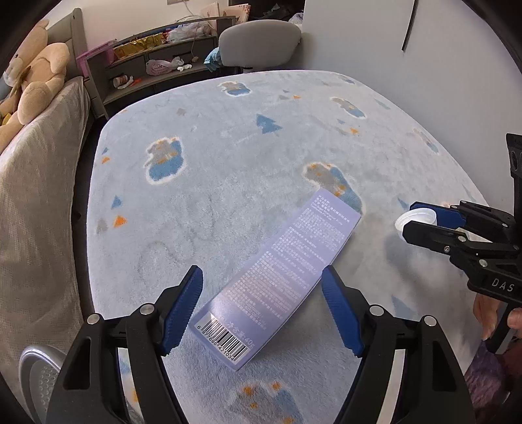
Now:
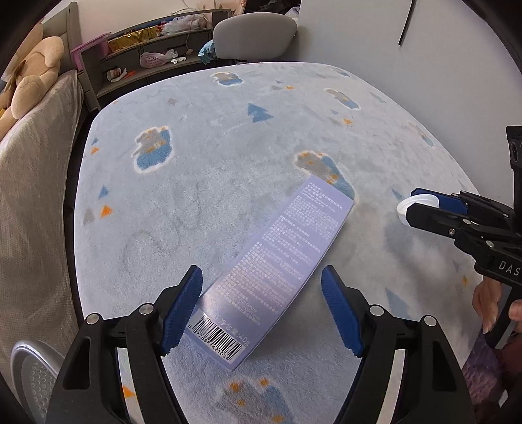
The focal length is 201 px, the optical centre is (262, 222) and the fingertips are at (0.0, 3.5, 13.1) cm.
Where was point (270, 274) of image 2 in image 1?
[278, 282]
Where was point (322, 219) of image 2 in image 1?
[329, 232]
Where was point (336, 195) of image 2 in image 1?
[344, 208]
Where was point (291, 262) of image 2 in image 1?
[298, 271]
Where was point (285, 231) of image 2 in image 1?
[293, 242]
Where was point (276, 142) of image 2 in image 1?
[286, 154]
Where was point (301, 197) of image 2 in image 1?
[310, 210]
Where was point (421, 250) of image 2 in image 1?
[425, 258]
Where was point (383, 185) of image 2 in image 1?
[389, 194]
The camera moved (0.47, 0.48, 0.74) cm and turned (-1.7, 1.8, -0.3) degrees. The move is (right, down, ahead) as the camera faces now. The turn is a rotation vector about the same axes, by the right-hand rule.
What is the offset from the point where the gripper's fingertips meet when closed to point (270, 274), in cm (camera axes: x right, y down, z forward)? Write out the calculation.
Same point in image 1: (278, 282)
Lens distortion: small
With the camera's turn undone = (278, 282) rotated by (1.7, -1.8, 0.3) degrees = (271, 276)
Parallax in y = 276 − 274 = 2 px, too small to triangulate
Depth ≈ 11.7 cm
Right of the camera = (x − centre x) × depth / focal length = (270 − 262) × 11.7 / 201 = 0.5 cm
Down from the camera = (y − centre y) × depth / focal length = (274 − 222) × 11.7 / 201 = 3.0 cm
Offset = (right, down, depth) − fingertips = (0.5, 3.0, 11.7) − (0.0, 3.5, 13.1) = (0.5, -0.5, -1.4) cm
Would the fingertips close on that exact spot? yes
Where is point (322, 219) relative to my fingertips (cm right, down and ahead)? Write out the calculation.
Same point in image 1: (329, 232)
Lens distortion: small
With the camera's turn undone = (329, 232) rotated by (1.7, -1.8, 0.3) degrees = (322, 226)
Parallax in y = 226 − 219 = 7 px, too small to triangulate
Depth ≈ 13.8 cm
Right of the camera = (x − centre x) × depth / focal length = (322 − 262) × 13.8 / 201 = 4.1 cm
Down from the camera = (y − centre y) × depth / focal length = (219 − 222) × 13.8 / 201 = -0.2 cm
Offset = (right, down, depth) − fingertips = (4.1, -0.2, 13.8) − (0.0, 3.5, 13.1) = (4.1, -3.7, 0.7) cm
Would the fingertips close on that exact spot? no
